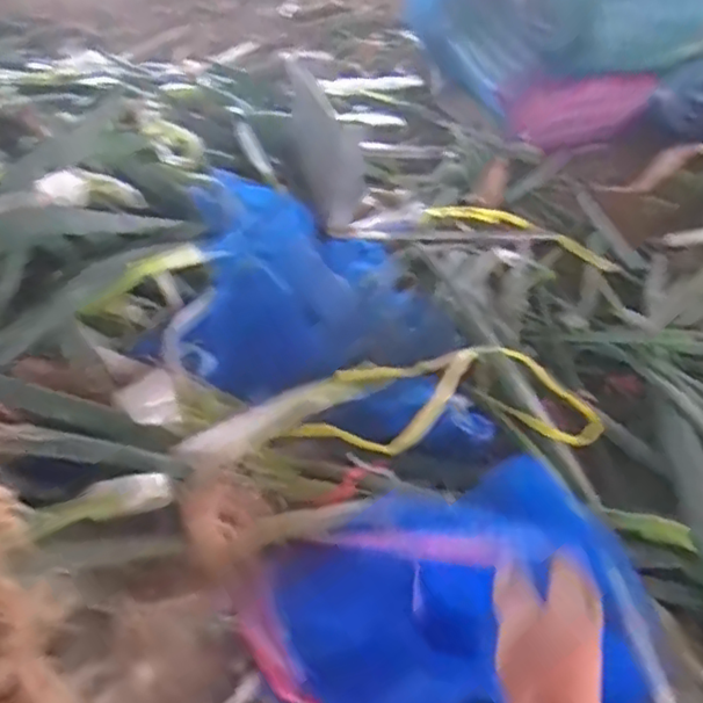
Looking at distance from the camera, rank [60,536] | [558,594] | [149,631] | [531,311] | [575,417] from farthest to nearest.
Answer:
[531,311] → [575,417] → [60,536] → [149,631] → [558,594]

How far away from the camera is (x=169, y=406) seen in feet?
2.59

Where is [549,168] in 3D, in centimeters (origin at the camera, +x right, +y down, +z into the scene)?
(34.7, -32.1, 125.4)

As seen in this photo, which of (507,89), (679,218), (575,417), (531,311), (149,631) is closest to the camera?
(149,631)

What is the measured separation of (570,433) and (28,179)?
0.75 metres

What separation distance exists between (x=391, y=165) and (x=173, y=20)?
1.11m

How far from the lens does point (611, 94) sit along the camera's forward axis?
1.31 m

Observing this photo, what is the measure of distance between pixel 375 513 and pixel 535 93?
3.171ft

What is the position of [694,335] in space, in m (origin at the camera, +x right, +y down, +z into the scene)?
(0.435, -0.020, 0.907)

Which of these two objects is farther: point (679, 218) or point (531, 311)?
point (679, 218)

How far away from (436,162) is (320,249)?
13.40 inches

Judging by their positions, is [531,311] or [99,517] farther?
[531,311]

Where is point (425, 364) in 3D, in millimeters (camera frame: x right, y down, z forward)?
(89, 16, 861)

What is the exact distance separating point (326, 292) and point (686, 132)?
80.6cm

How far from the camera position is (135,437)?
819mm

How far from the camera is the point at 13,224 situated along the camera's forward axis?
2.876 ft

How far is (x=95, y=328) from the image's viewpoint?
873mm

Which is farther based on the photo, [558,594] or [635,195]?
[635,195]

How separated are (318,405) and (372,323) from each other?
0.561 ft

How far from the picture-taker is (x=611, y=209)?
4.030ft

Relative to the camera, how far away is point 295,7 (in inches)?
75.79

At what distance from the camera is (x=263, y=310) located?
90.8 cm

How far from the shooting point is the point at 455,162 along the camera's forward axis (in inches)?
49.18
